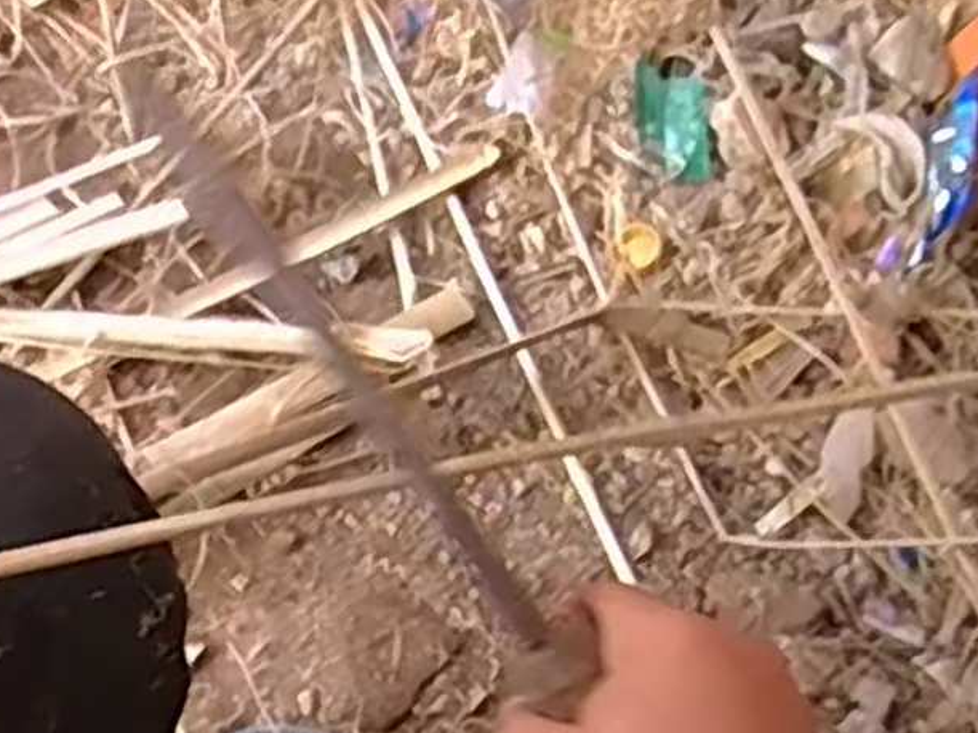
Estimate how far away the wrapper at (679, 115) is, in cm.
102.6
